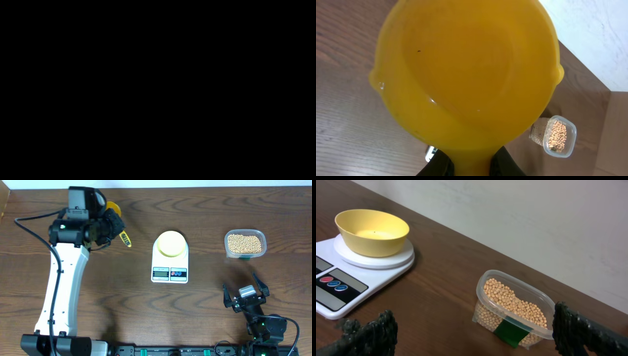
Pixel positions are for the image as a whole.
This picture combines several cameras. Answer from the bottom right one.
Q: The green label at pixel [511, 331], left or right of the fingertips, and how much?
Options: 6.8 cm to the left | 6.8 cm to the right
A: 6.8 cm to the right
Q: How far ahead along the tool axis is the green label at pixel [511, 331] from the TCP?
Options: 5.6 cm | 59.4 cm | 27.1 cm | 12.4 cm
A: 12.4 cm
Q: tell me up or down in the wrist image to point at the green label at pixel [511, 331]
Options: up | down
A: down
